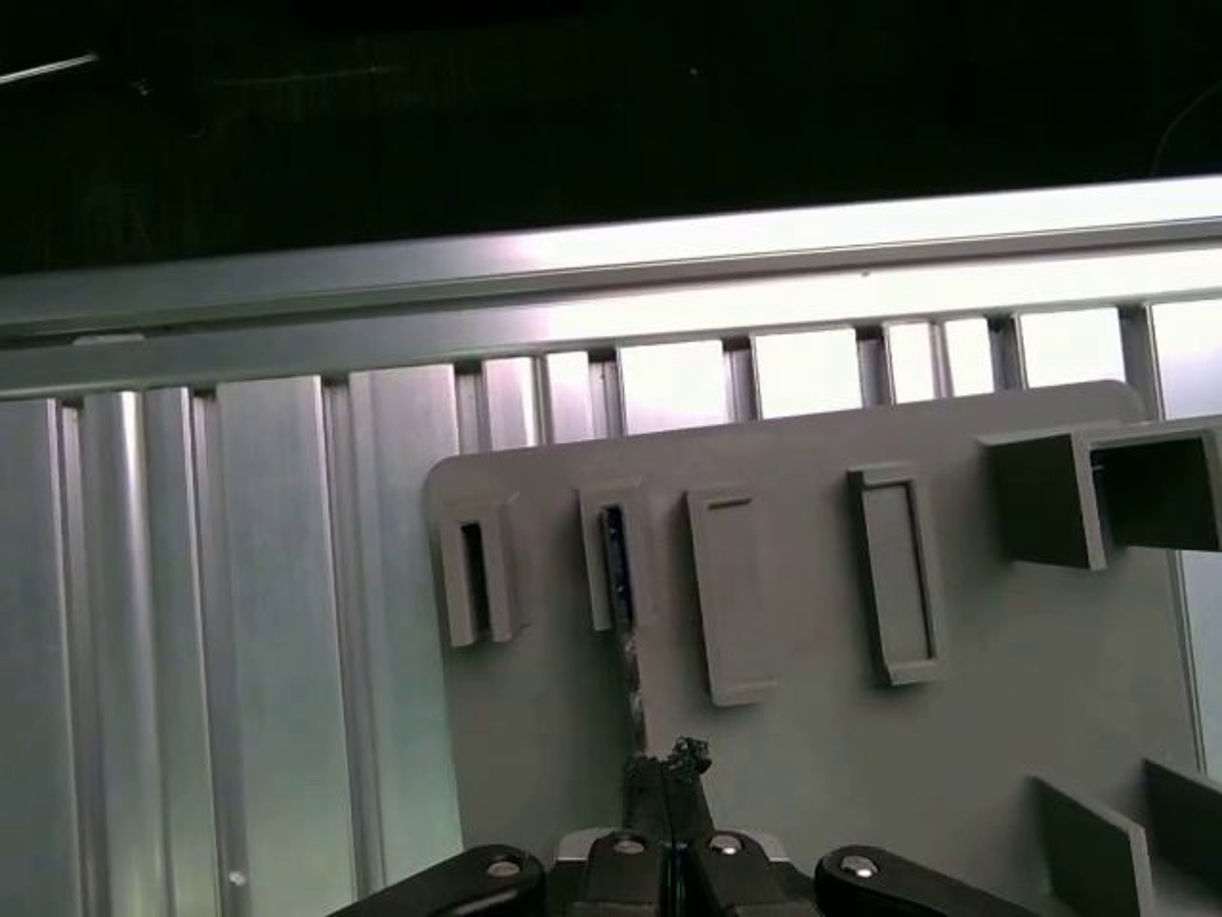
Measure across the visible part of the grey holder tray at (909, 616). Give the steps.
Actual span ≈ 21.0 cm
Opposite edges: (445, 650), (1184, 650)
Span in the image = 1184 - 445 = 739 px
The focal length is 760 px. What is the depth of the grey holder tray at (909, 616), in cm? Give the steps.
Distance = focal length * actual span / span in the image = 760 * 21.0 / 739 = 21.6 cm
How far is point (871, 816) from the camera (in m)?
0.211
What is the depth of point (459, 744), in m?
0.213
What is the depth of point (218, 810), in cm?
21.9
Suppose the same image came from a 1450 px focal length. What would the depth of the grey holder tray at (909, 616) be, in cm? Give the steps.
Distance = focal length * actual span / span in the image = 1450 * 21.0 / 739 = 41.2 cm
